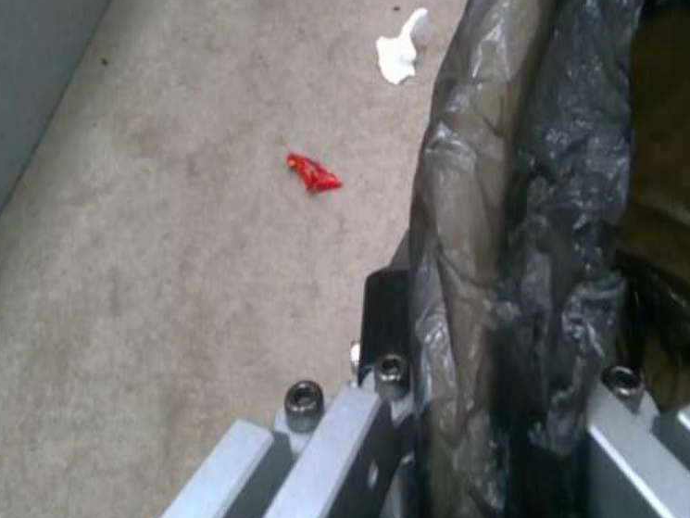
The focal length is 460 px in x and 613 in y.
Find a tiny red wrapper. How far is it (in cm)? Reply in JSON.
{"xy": [318, 178], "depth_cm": 65.1}
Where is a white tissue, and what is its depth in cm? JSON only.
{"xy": [398, 53], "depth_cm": 76.4}
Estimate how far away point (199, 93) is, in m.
0.737
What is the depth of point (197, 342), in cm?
54.0
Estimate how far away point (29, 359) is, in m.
0.522
